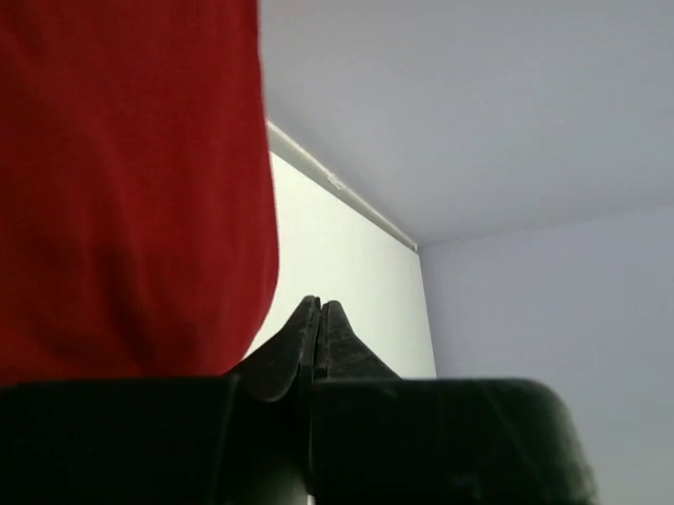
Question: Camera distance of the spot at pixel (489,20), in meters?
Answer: Depth: 0.322 m.

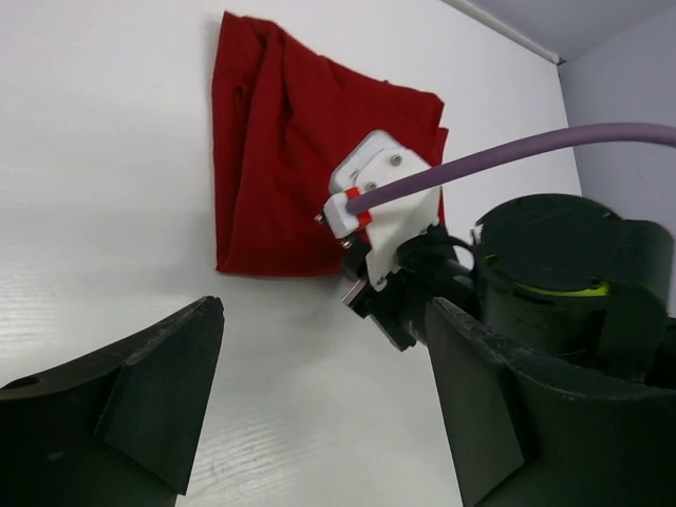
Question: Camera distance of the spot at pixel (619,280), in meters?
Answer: Depth: 0.142 m.

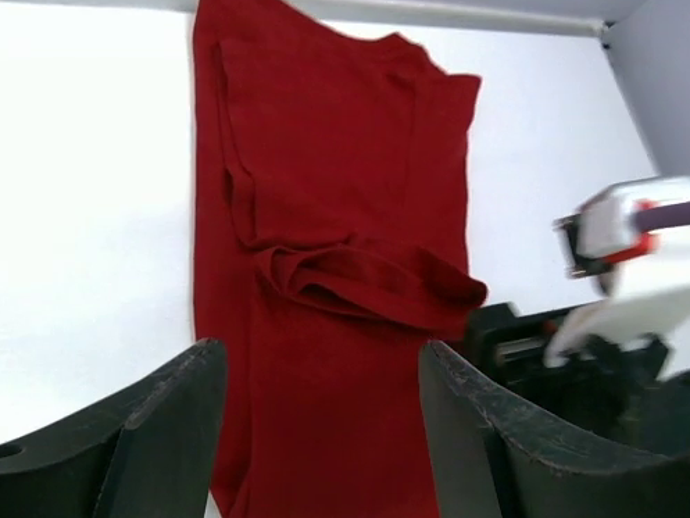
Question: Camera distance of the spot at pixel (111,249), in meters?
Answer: Depth: 0.358 m.

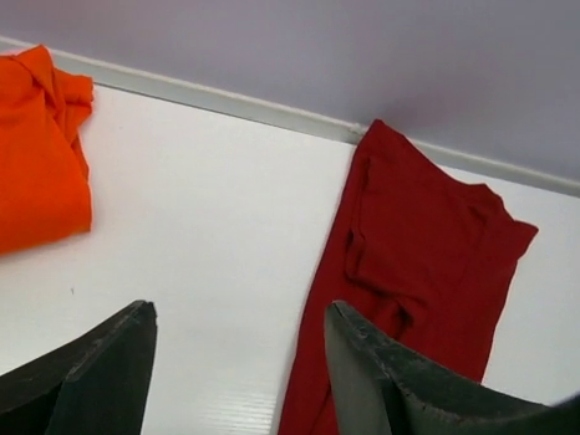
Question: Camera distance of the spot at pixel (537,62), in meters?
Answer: Depth: 0.573 m.

